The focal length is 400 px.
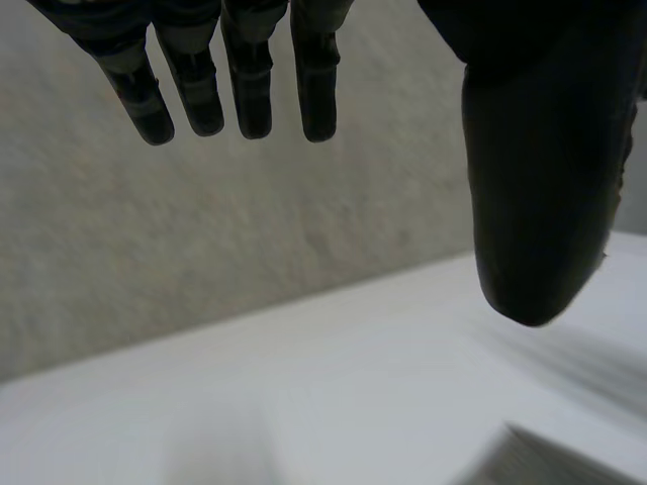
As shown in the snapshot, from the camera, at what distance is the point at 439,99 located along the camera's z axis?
0.775 metres

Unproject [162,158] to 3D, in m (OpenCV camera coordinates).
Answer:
(-0.264, -0.143, 0.643)

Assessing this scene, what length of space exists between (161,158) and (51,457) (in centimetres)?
43.2

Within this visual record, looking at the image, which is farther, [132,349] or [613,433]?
[132,349]

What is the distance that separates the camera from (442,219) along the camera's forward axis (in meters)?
0.829

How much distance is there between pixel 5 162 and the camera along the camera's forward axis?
0.580m

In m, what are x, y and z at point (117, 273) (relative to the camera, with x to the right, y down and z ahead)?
(-0.343, 0.045, 0.654)

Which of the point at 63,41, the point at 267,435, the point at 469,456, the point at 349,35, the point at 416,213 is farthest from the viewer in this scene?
the point at 416,213

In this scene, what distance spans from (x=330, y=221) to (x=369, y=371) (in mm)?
338

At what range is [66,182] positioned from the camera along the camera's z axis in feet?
1.993

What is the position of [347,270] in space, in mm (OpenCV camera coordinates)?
(45, 48, 783)

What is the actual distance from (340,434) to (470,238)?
599mm

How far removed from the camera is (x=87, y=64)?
588 millimetres

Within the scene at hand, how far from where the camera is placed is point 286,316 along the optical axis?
0.691 metres

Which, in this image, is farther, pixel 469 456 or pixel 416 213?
pixel 416 213

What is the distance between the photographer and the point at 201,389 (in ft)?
1.662

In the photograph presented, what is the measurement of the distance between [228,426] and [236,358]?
0.498 ft

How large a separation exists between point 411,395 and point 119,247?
0.509 meters

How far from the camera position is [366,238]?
784 mm

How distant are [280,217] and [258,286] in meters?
0.133

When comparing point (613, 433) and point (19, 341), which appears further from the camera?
point (19, 341)

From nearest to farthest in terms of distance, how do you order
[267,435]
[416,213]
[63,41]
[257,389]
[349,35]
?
[267,435] < [257,389] < [63,41] < [349,35] < [416,213]

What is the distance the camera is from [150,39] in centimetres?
60.5
